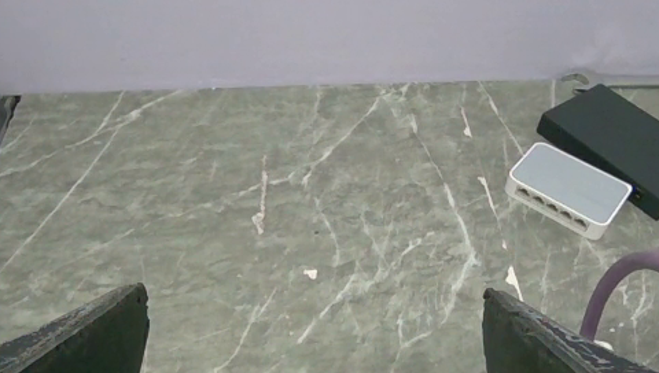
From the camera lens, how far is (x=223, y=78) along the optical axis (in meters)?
0.705

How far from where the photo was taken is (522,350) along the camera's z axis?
11.4 cm

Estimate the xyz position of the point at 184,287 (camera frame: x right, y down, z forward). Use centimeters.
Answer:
(-12.6, 8.8, 51.2)

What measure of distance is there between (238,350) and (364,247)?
0.489 ft

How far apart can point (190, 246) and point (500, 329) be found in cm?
44.6

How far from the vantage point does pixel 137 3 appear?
0.640 meters

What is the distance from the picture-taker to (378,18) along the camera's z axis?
66.5 centimetres

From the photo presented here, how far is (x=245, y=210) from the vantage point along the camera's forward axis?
0.573m

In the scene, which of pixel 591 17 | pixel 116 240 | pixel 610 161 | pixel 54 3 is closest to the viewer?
pixel 116 240

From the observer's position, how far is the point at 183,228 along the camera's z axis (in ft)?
1.829

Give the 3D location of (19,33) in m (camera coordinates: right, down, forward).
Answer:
(-0.336, -0.165, 0.656)

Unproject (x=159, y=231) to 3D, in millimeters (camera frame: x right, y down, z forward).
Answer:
(-158, 42, 554)

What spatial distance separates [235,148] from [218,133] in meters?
0.032

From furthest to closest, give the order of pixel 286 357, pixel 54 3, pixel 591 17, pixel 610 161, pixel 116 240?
pixel 591 17
pixel 54 3
pixel 610 161
pixel 116 240
pixel 286 357

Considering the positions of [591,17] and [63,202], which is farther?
[591,17]

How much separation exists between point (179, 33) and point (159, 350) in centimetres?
35.8

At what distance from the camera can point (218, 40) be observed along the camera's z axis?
0.673m

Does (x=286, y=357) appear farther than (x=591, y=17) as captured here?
No

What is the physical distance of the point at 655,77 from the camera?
723 millimetres

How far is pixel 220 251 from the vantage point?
1.768 ft

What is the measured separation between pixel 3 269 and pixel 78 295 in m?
0.079

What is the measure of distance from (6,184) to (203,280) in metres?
0.243

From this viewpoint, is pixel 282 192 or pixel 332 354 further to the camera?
pixel 282 192
